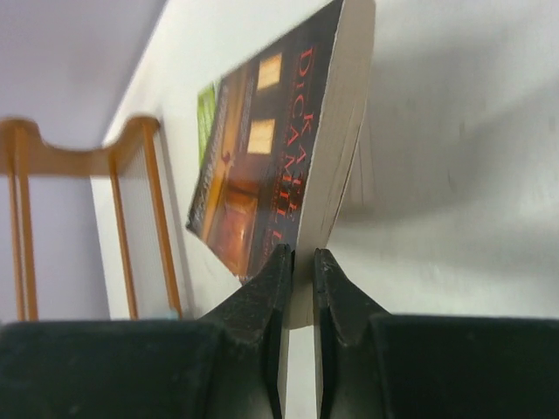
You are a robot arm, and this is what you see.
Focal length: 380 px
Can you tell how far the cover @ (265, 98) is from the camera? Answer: Around 18 cm.
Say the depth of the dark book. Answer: Around 16 cm.
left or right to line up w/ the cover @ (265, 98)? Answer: Left.
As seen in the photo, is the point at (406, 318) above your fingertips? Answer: No.
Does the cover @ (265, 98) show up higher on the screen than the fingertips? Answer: Yes.
